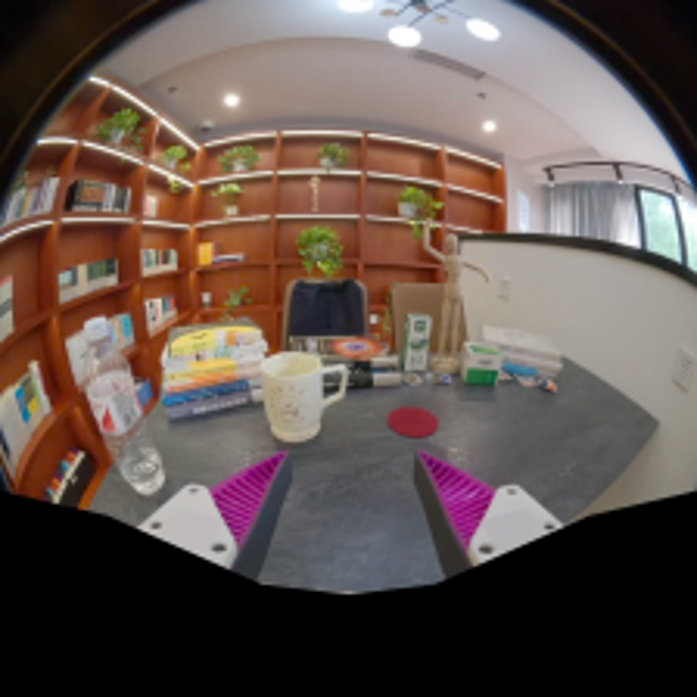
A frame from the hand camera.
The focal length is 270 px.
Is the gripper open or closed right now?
It is open.

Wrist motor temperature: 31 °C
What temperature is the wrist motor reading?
31 °C

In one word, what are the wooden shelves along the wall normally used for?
Storage

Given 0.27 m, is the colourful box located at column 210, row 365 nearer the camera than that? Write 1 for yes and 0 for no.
0

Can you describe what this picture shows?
A gripper with two jaws reaches over a dark grey table holding various everyday items, with wooden shelves of books and plants in the background.

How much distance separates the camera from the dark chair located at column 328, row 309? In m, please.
1.156

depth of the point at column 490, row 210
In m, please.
2.486

